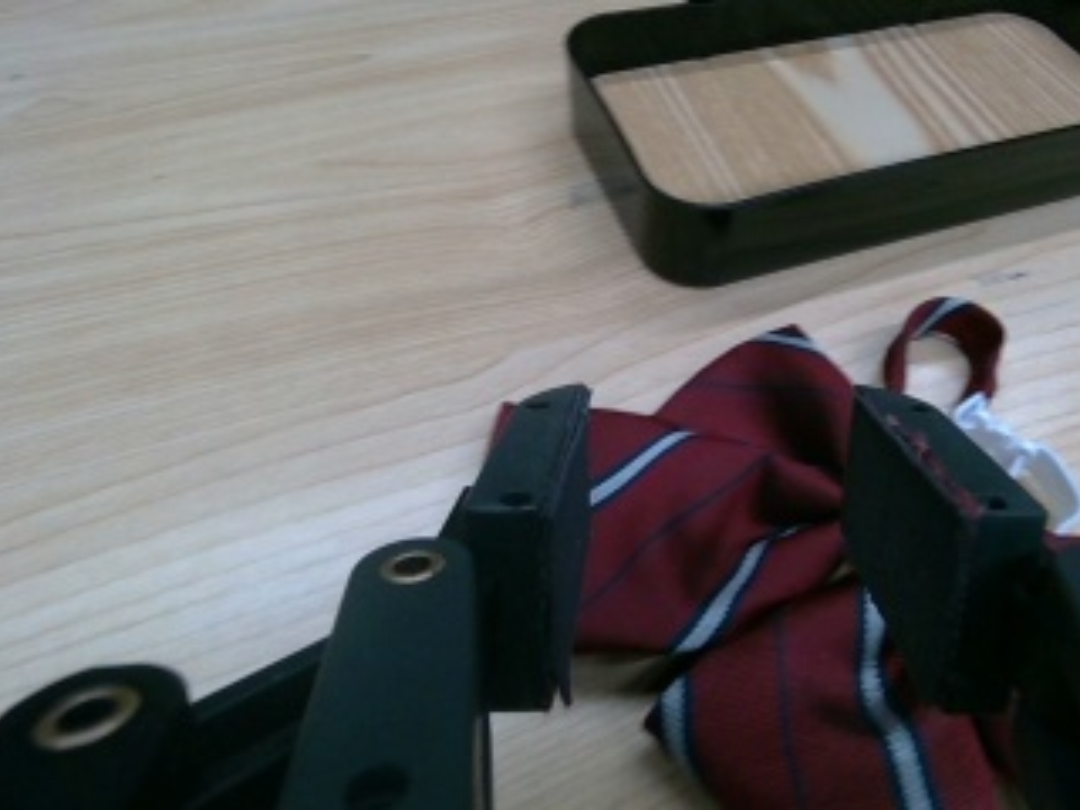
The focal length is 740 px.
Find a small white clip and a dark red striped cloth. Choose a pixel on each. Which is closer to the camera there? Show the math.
Small white clip: at (1027, 460), depth ≈ 17.4 cm
Dark red striped cloth: at (788, 717), depth ≈ 12.9 cm
Comparison: 12.9 < 17.4
Closer: dark red striped cloth
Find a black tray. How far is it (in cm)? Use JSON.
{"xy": [713, 244], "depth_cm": 19.7}
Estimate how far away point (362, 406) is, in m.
0.183
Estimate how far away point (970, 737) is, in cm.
12.7
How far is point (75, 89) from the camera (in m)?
0.246
